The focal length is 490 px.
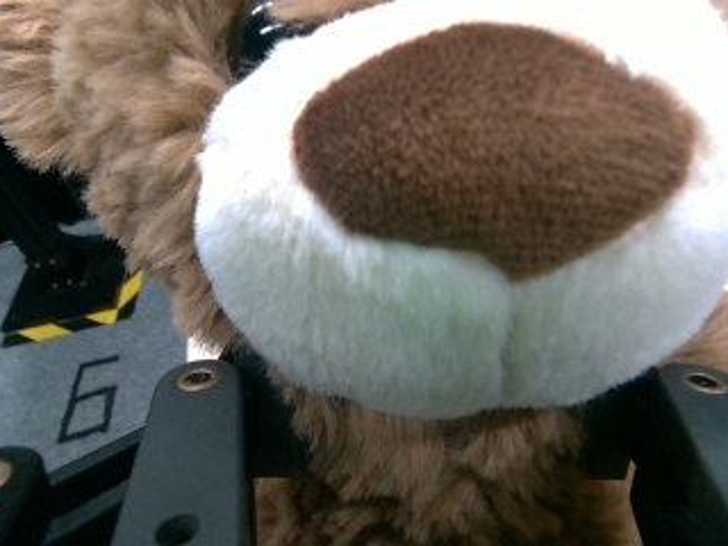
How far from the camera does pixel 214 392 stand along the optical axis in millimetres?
71

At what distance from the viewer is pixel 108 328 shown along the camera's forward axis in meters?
1.279

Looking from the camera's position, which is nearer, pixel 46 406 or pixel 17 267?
pixel 46 406

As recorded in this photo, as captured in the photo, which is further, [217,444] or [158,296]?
[158,296]

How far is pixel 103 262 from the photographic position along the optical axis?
56.13 inches

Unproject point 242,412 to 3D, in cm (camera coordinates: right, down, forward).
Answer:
(-1.7, 1.9, 6.8)

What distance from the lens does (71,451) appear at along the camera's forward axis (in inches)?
40.92

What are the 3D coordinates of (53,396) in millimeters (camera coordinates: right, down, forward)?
(-712, 285, 1145)

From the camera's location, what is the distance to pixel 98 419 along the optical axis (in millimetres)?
1089

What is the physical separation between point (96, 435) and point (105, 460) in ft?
3.848

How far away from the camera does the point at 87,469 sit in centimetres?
6.7

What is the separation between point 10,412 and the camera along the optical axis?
112.8 centimetres

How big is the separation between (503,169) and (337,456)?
0.049 metres

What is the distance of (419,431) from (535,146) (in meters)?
0.043

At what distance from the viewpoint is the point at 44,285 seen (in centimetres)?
138.6

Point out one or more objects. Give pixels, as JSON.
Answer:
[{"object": "teddy bear", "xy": [467, 228]}]

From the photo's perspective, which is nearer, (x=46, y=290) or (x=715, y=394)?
(x=715, y=394)

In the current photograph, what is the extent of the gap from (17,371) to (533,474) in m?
1.445
